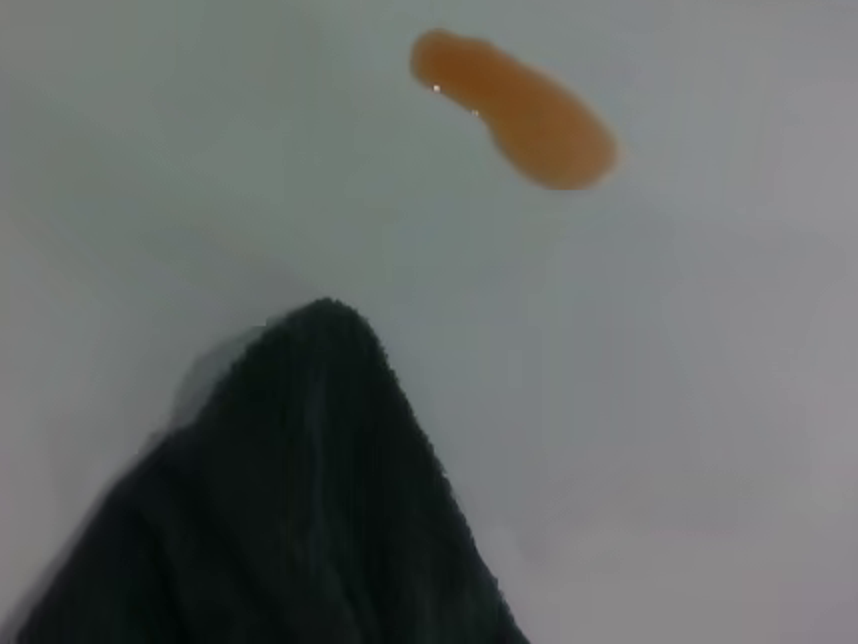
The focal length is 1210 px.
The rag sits 22 centimetres from the camera.
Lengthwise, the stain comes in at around 6 centimetres.
